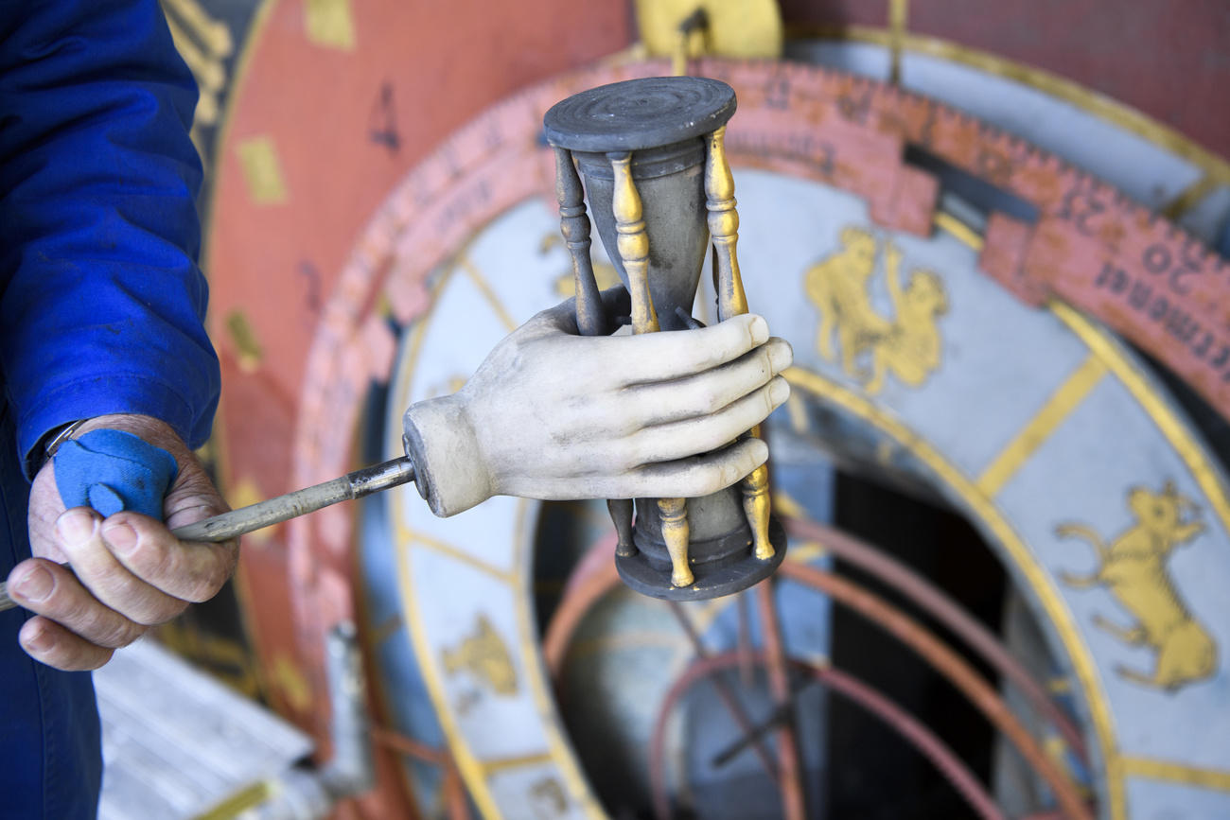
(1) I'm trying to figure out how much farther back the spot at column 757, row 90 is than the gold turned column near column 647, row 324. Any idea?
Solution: Approximately 40.9 cm
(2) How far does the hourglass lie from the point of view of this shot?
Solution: Approximately 88.1 cm
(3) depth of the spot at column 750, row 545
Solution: Approximately 91.0 cm
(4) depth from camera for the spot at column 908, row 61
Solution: Approximately 128.1 cm
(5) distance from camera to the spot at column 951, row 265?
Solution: Approximately 123.0 cm
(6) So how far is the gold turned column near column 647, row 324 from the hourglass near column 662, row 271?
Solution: Approximately 3.6 cm
